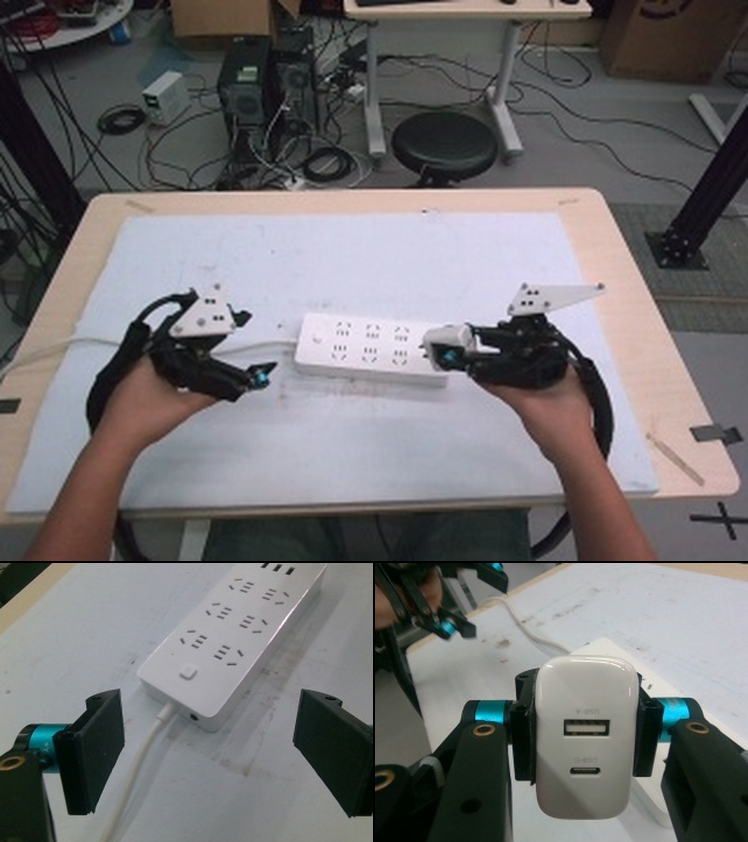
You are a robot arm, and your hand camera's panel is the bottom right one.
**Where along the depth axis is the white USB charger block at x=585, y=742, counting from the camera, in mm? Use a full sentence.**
The z-distance from the camera to the white USB charger block at x=585, y=742 is 88 mm.

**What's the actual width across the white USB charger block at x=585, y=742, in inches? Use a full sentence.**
To grasp the white USB charger block at x=585, y=742, the gripper must open about 1.3 in.

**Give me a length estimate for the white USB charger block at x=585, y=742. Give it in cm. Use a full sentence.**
Tip to tip, the white USB charger block at x=585, y=742 measures about 5.9 cm.

